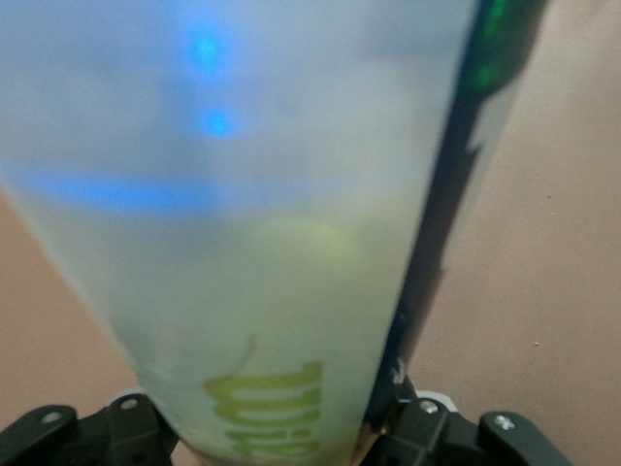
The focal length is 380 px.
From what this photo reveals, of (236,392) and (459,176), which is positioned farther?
(459,176)

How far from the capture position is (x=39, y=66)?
0.226 feet

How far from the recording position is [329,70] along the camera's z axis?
2.94 inches

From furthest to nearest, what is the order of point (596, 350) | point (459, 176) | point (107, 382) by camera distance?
point (459, 176), point (596, 350), point (107, 382)

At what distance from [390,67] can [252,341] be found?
0.244ft

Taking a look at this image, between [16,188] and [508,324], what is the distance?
25.7 cm

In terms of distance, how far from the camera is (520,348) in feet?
0.75

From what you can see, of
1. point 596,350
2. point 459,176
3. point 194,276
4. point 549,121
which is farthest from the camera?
point 549,121

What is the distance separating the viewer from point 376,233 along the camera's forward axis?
10.7 cm

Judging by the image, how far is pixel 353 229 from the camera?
82mm

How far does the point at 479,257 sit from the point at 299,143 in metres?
0.24

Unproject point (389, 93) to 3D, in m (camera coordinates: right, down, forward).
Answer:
(0.019, -0.037, 0.096)

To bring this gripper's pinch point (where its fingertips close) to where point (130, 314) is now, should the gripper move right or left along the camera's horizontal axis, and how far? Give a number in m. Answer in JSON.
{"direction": "left", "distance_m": 0.022}

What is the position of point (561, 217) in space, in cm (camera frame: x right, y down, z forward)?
(20.8, -1.6, 31.4)

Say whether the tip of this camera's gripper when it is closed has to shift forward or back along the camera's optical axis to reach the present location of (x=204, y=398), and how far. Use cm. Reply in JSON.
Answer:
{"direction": "back", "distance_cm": 9.5}

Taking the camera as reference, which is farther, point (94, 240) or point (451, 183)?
point (451, 183)

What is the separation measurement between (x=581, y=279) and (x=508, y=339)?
0.09 metres

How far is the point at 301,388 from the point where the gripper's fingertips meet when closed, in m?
0.10

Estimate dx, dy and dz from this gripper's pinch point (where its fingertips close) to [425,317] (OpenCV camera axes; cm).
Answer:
(8.3, -1.0, 7.9)

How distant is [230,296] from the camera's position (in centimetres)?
6.3

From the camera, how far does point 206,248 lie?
0.06 m

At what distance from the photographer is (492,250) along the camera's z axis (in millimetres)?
285

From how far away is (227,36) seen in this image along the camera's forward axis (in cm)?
6.8

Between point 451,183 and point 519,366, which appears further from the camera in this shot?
point 451,183

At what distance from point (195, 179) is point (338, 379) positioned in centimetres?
4.6

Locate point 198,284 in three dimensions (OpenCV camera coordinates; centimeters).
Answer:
(-1.9, 0.8, 6.3)

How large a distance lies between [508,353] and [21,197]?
24.6 centimetres
